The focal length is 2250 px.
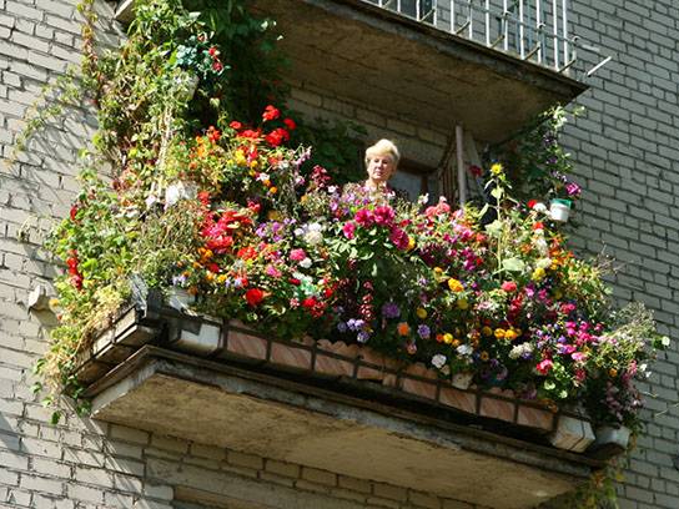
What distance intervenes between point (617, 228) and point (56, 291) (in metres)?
4.46

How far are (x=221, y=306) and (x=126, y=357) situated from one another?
522 mm

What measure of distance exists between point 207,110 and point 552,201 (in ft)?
7.75

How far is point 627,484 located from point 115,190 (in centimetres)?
353

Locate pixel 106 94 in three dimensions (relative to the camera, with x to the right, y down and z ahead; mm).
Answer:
(-1233, -849, 11946)

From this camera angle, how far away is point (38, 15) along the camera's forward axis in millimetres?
11993

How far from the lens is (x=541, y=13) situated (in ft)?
47.1

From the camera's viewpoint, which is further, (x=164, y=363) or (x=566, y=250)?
(x=566, y=250)

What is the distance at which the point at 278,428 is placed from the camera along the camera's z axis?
431 inches

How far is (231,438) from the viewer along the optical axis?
36.5ft

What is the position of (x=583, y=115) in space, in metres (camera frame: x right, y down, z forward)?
(1.57, -0.90, 14.54)

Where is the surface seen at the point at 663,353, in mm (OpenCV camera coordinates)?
(1992, 610, 13853)

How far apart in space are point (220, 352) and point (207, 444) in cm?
103

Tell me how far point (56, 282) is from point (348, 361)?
4.94 ft

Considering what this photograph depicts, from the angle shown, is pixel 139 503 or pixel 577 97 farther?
pixel 577 97

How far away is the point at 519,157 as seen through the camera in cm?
1384

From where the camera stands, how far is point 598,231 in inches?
556

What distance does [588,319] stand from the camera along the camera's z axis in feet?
39.1

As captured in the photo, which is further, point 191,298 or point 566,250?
point 566,250

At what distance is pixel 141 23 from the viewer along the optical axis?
39.6 feet

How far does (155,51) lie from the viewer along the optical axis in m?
11.9
